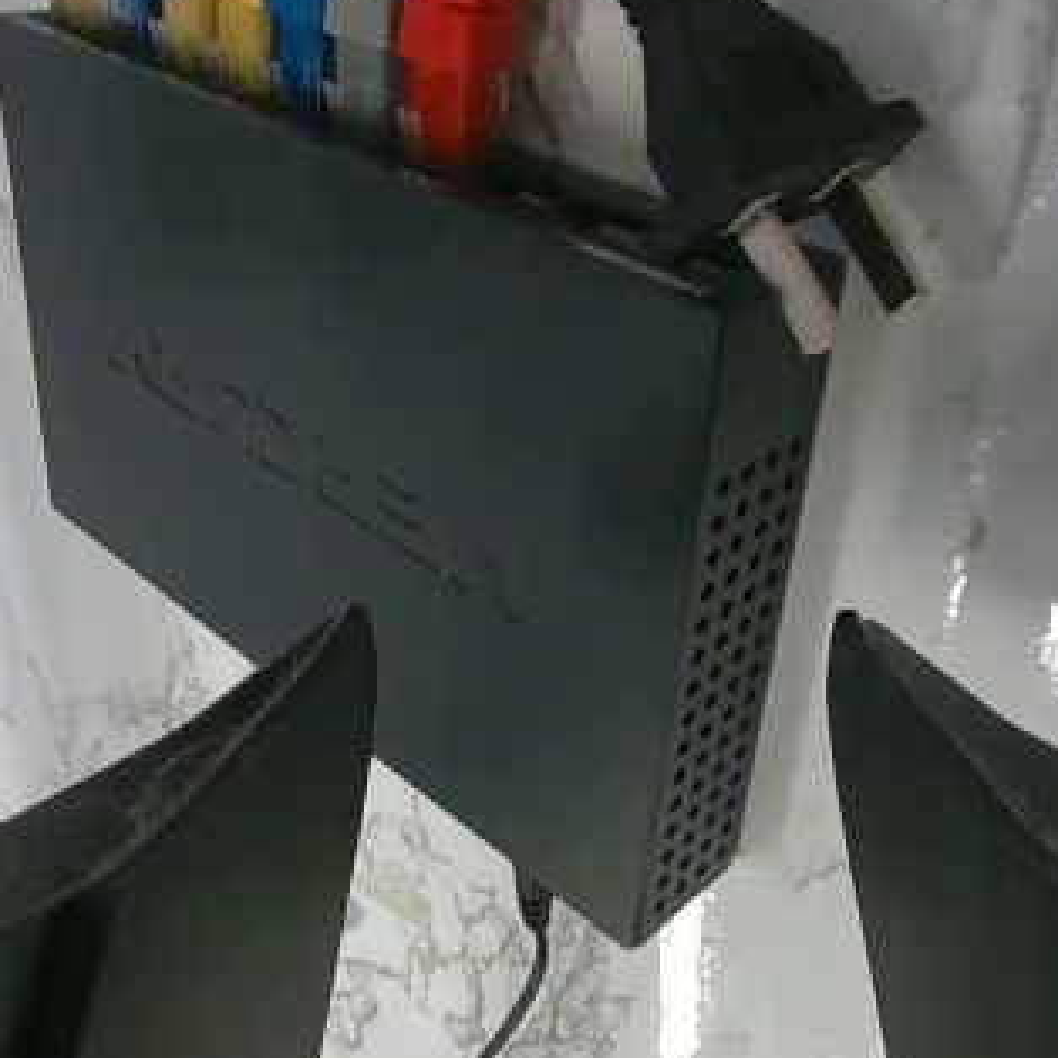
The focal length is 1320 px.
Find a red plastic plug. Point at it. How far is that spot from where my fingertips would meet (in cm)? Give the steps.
Where the fingertips would meet: pixel (596, 649), depth: about 14.9 cm
Red plastic plug: pixel (459, 42), depth: about 16.5 cm
Ahead = object depth - fingertip depth = 16.5 - 14.9 = 1.6 cm
Right of the fingertips: about -1.7 cm
Down from the fingertips: about -7.4 cm
Distance = sqrt(ahead^2 + right^2 + down^2) = sqrt(1.6^2 + (-1.7)^2 + (-7.4)^2) = 7.8 cm
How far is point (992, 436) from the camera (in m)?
0.15
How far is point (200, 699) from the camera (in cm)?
31.6
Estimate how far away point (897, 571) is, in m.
0.17
